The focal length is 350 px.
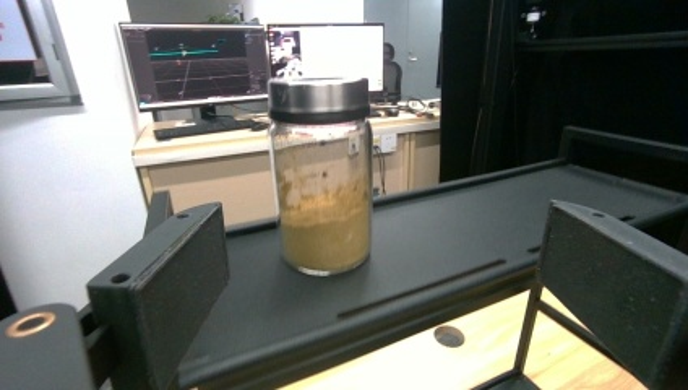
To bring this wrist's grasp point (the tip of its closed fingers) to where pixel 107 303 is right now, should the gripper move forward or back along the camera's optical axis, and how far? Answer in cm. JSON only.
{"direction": "back", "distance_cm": 5.3}

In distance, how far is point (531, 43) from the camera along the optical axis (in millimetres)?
1326

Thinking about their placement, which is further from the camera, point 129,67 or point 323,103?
point 129,67

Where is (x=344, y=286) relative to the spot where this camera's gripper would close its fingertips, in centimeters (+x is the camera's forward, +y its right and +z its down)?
(8.3, -1.0, 4.5)

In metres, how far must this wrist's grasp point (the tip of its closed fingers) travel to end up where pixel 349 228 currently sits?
0.092

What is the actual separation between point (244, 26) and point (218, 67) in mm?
226

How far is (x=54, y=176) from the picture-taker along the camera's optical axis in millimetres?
1199

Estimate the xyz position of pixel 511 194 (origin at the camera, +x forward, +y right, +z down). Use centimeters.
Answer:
(31.3, 15.1, 0.0)

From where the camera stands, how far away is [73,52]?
1137 mm

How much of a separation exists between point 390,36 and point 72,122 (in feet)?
14.094

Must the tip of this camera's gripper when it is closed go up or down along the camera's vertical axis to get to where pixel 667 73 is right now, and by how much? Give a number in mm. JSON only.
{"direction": "up", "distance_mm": 355}

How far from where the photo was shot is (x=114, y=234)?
1.332m

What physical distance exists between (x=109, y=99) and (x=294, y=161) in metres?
1.325

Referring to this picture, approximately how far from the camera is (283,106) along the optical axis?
0.614ft

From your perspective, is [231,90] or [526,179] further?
[231,90]

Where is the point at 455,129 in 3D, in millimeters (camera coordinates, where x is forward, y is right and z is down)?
(1483, 475, -275)

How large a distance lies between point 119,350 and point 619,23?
1503 mm

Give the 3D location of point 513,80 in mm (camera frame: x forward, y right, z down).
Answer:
(1437, 702, -468)

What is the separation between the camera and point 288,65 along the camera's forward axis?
175.8cm

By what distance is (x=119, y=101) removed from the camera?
1.226 meters

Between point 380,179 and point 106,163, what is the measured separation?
1.158m

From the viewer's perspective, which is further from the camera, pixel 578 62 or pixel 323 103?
pixel 578 62

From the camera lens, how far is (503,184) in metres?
0.337

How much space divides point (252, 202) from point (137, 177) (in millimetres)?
450

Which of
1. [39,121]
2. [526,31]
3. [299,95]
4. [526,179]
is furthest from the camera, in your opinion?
[526,31]

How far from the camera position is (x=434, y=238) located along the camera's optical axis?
0.792ft

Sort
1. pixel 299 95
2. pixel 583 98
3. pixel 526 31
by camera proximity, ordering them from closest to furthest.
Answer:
pixel 299 95, pixel 583 98, pixel 526 31
